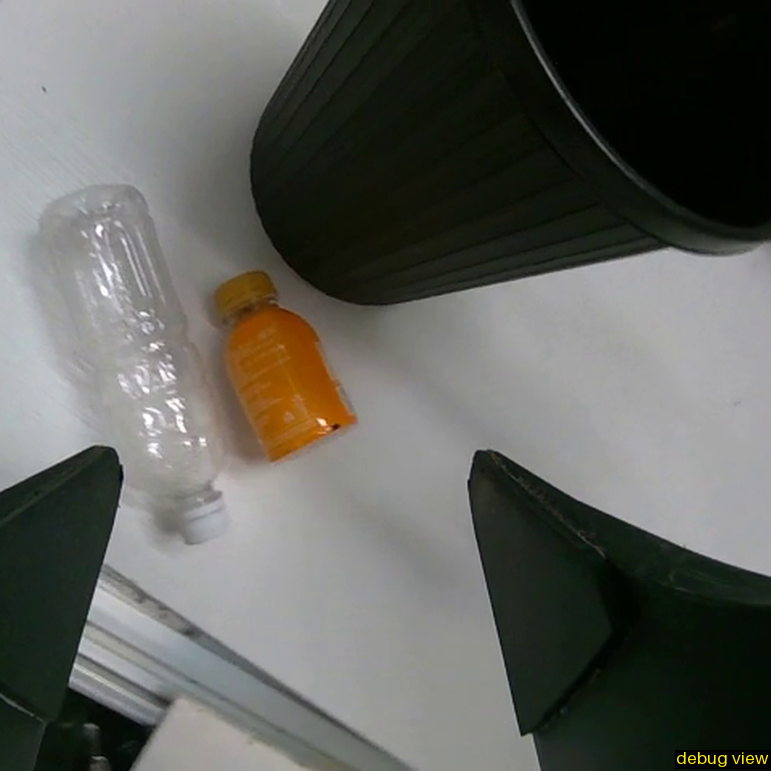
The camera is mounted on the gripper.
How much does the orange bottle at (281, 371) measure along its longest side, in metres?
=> around 0.12 meters
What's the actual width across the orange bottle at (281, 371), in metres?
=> around 0.06 meters
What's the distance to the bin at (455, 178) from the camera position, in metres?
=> around 0.26 meters
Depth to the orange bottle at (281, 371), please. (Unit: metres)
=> around 0.38 meters
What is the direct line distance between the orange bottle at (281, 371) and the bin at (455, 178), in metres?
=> around 0.16 meters
